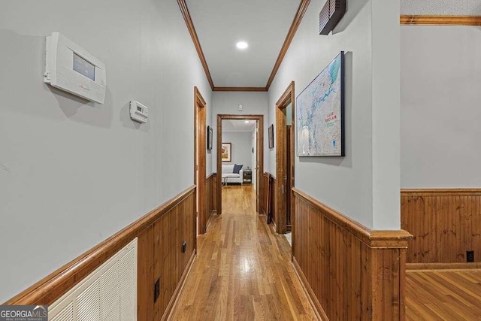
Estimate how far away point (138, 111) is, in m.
1.263
